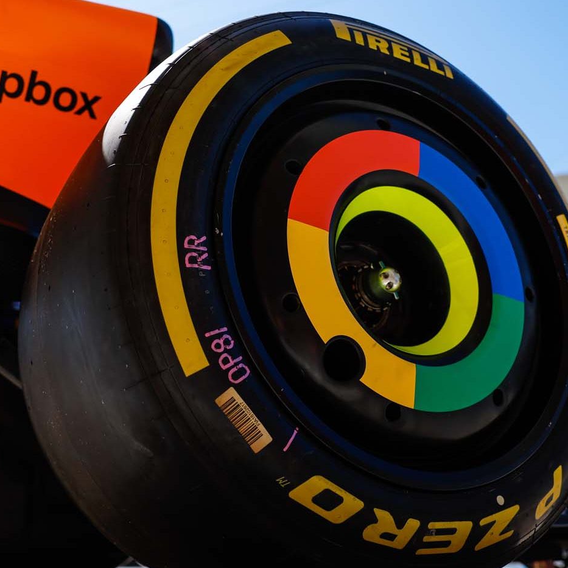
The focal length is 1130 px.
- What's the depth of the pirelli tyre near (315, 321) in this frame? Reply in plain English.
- It's 1.30 m away.
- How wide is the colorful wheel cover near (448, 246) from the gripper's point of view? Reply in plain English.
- It's about 0.38 m across.
